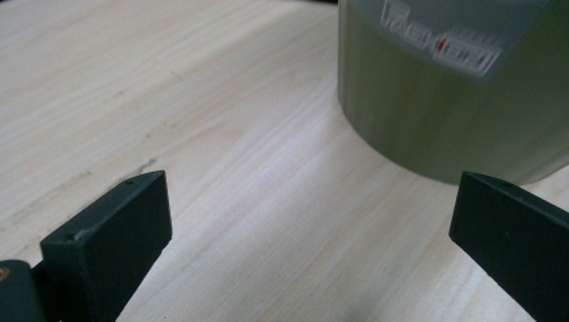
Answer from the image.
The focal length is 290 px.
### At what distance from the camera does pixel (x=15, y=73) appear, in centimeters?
I'd say 25.9 cm.

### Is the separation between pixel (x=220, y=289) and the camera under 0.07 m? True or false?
false

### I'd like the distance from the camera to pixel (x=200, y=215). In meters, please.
Maybe 0.170 m.

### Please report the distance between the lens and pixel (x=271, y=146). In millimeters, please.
I'd estimate 195 mm.

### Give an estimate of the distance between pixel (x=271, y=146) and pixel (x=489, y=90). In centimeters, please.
~12.2 cm

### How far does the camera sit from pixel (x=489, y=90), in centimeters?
Depth: 11.7 cm.

